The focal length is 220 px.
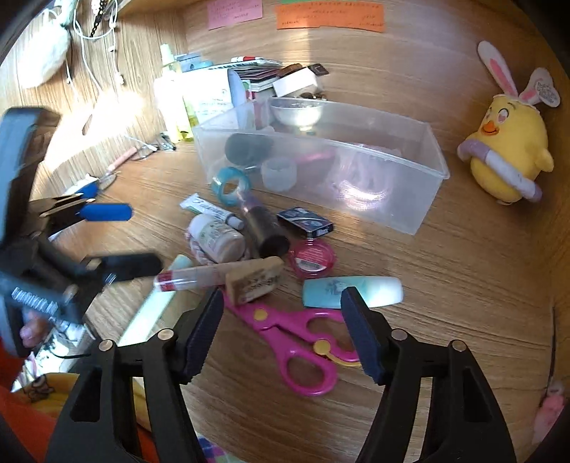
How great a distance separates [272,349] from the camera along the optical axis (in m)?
0.128

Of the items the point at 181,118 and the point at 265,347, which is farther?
the point at 181,118

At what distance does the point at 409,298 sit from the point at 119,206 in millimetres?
269

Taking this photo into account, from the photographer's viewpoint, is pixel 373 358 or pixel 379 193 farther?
pixel 379 193

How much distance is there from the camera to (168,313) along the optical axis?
0.148 m

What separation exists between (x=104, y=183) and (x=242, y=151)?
0.320 metres

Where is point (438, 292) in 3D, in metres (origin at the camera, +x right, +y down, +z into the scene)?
(0.129, 0.046, 0.142)

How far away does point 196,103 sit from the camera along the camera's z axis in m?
0.348

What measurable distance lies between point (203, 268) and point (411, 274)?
165 millimetres

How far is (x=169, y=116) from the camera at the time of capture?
350mm

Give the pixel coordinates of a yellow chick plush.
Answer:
[506,150]

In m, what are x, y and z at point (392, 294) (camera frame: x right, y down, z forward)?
(0.077, 0.040, 0.134)

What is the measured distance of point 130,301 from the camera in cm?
15.4

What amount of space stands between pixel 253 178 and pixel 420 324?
0.213 metres

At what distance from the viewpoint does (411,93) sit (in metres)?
0.285

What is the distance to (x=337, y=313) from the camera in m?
0.138

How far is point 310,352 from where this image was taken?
118 millimetres

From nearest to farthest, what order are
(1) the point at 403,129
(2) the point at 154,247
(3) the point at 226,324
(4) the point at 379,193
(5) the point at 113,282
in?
(5) the point at 113,282, (3) the point at 226,324, (4) the point at 379,193, (2) the point at 154,247, (1) the point at 403,129

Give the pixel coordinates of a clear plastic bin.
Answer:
[420, 199]
